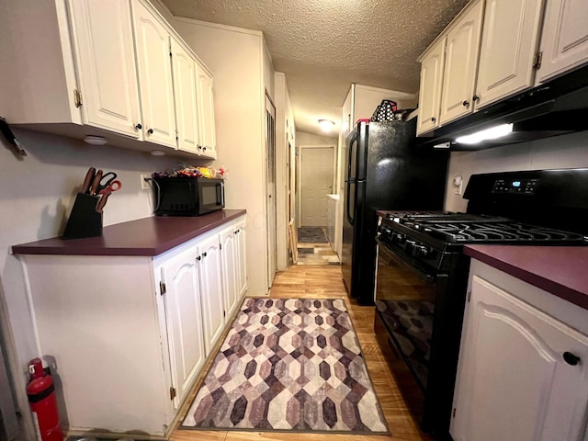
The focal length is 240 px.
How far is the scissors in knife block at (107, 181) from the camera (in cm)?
118.6
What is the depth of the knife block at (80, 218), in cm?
113.5
